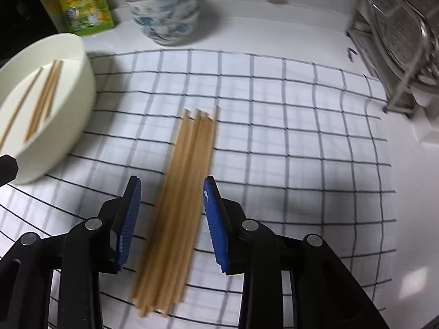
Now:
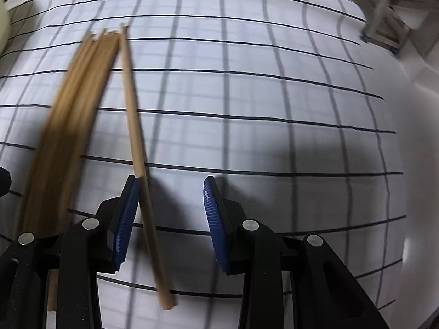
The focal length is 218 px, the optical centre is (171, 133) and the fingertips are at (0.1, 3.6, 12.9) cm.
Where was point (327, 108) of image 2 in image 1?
[348, 178]
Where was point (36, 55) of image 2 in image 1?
[134, 120]
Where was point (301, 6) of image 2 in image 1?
[340, 92]
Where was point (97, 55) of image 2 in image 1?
[199, 134]
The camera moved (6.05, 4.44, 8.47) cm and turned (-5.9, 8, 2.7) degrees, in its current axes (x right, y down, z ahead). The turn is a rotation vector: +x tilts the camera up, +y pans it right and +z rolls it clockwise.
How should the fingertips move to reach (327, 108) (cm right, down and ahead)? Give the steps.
In image 1: (348, 178)
Lens distortion: too large to triangulate
Estimated depth ≈ 14.1 cm
Right of the camera ≈ 12.5 cm
Down from the camera ≈ -2.1 cm
Offset = (right, down, depth) - fingertips = (12.5, -2.1, 14.1) - (0.1, 3.6, 12.9) = (12.4, -5.7, 1.2) cm
Would the fingertips close on that exact spot? no
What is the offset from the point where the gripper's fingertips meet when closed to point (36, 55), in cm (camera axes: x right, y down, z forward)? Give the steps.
In image 1: (134, 120)
Lens distortion: too large to triangulate
Estimated depth ≈ 20.2 cm
Right of the camera ≈ -15.5 cm
Down from the camera ≈ -9.0 cm
Offset = (right, down, depth) - fingertips = (-15.5, -9.0, 20.2) - (0.1, 3.6, 12.9) = (-15.6, -12.6, 7.3) cm
Would the fingertips close on that exact spot? no
